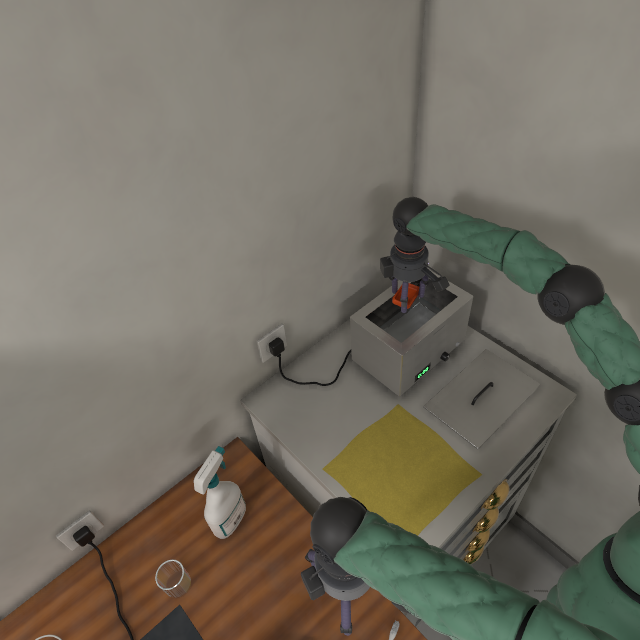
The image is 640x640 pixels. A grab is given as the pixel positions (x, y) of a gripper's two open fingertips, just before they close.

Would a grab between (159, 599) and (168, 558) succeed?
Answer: Yes

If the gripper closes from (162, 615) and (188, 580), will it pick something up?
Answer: No

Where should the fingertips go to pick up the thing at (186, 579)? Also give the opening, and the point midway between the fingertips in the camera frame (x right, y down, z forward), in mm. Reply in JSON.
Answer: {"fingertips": [[158, 593], [188, 564]], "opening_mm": 83, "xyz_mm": [-330, 583, 1198]}

